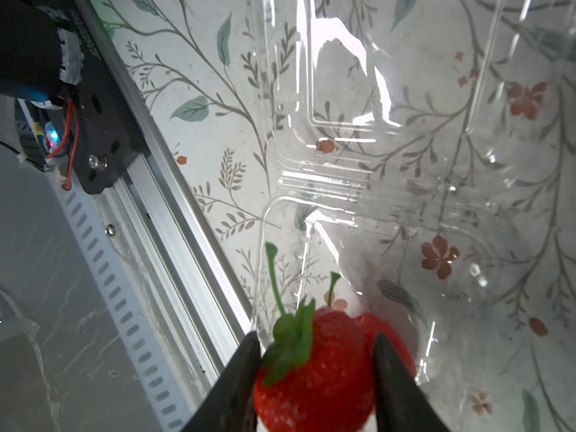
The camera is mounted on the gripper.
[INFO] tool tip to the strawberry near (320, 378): 1.9 centimetres.
